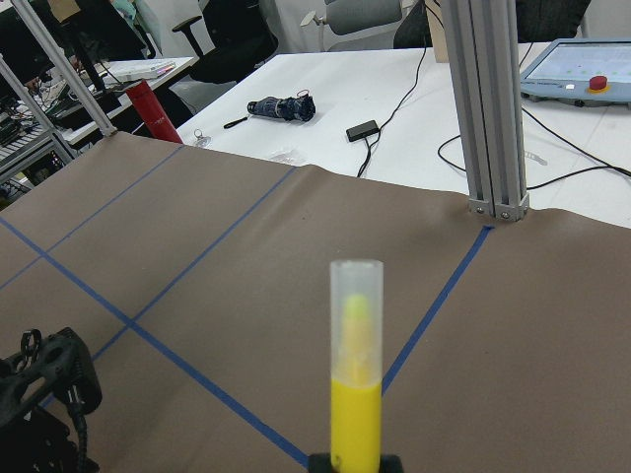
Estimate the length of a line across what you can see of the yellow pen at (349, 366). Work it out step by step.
Physical span ≈ 1.5 cm
Endpoints: (331, 366), (381, 366)
Span in pixels = 381 − 331 = 50 px
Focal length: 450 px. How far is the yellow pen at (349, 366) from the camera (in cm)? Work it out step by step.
Depth = focal length × physical span ÷ span in pixels = 450 × 1.5 ÷ 50 = 13.5 cm
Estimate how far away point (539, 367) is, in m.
0.43
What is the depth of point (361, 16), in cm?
244.2
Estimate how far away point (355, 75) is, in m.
1.35
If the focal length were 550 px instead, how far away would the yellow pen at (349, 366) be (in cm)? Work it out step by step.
Depth = focal length × physical span ÷ span in pixels = 550 × 1.5 ÷ 50 = 16.5 cm
